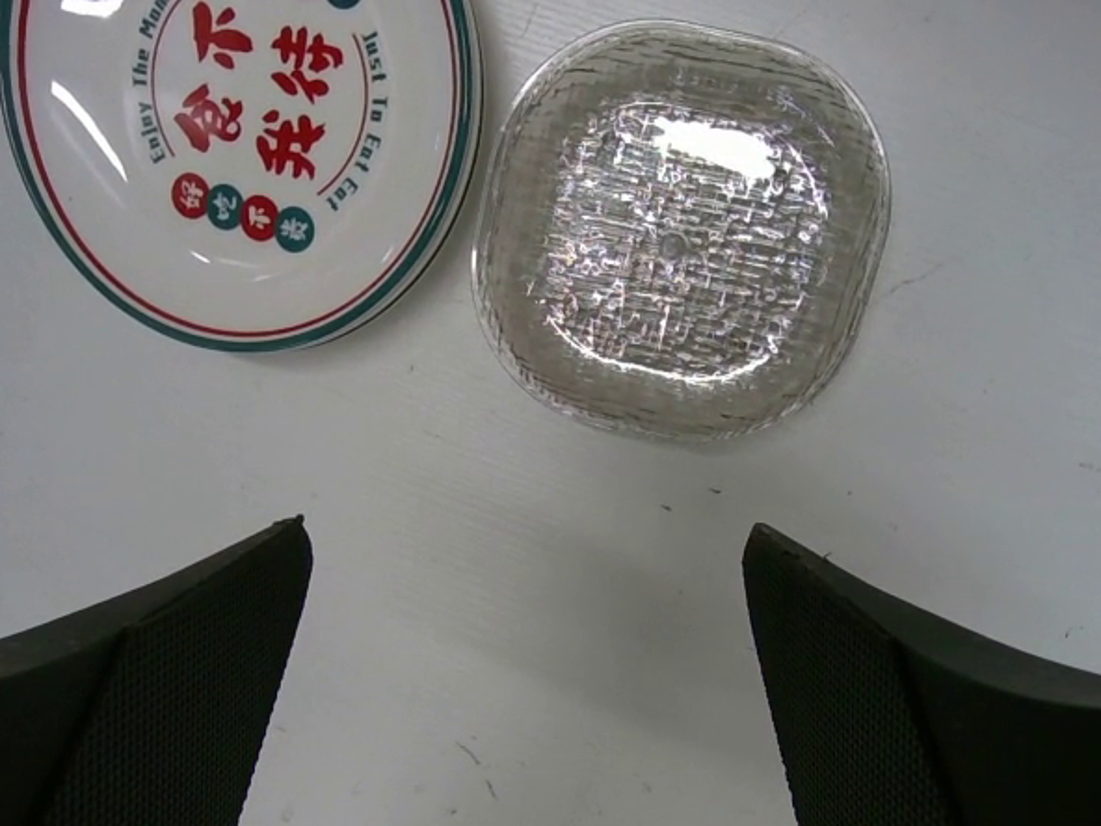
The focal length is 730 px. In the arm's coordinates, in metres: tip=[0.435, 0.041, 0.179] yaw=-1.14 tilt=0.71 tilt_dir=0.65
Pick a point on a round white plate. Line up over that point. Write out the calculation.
Round white plate: pixel (246, 168)
Spot straight below the gripper: (613, 423)
Error right in the picture ≈ -0.153 m
Error up in the picture ≈ 0.103 m
Picture right, in the arm's axes = (cos(yaw), sin(yaw)) = (cos(-1.14), sin(-1.14)) = (0.418, -0.909)
Picture up, in the arm's axes = (-sin(yaw), cos(yaw)) = (0.909, 0.418)
Move = error right × picture right + error up × picture up = -0.153 × (0.418, -0.909) + 0.103 × (0.909, 0.418) = (0.030, 0.182) m
Target = tip + move = (0.435, 0.041) + (0.030, 0.182) = (0.465, 0.223) m
Distance to move = √(0.030² + 0.182²) = 0.184 m
Lined up before moving (within 0.02 m)? 0.184 ≥ 0.02, so no
